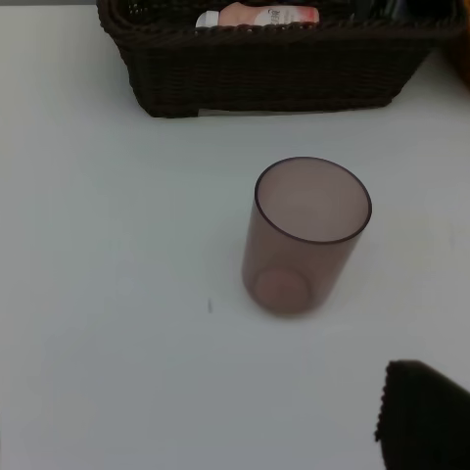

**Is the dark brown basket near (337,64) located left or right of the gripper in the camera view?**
right

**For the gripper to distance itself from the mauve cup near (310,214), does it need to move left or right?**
left

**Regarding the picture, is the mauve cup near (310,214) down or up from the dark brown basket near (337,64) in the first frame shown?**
down

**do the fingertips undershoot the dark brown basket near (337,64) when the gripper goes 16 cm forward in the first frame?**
yes

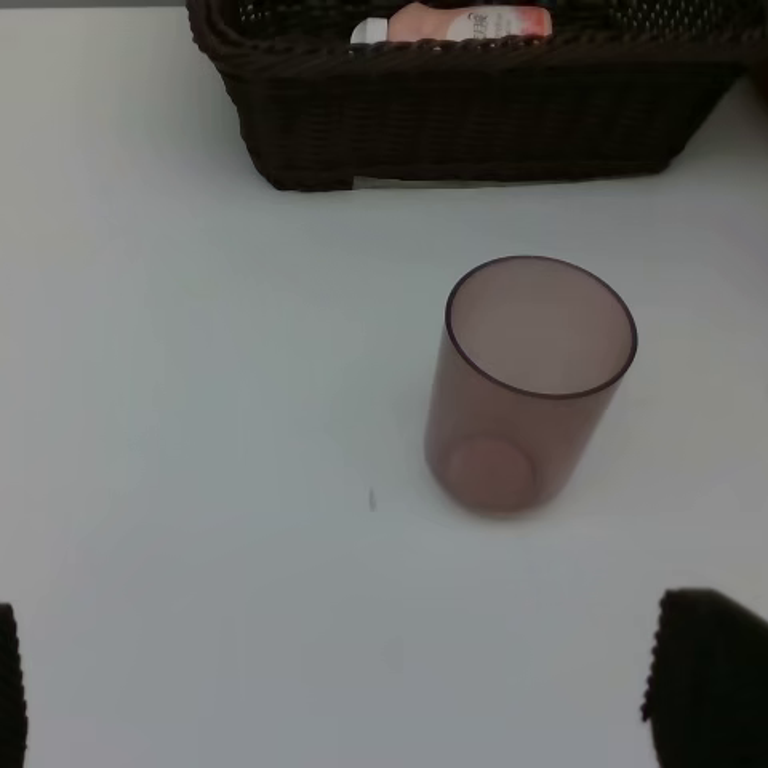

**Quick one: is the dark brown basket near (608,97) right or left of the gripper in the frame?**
right

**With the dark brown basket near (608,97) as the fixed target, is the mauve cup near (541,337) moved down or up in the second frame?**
up

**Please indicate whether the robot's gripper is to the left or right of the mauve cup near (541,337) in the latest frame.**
left

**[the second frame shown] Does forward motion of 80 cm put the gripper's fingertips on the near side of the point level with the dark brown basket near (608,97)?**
no

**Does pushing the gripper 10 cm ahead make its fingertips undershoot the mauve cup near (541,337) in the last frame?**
yes

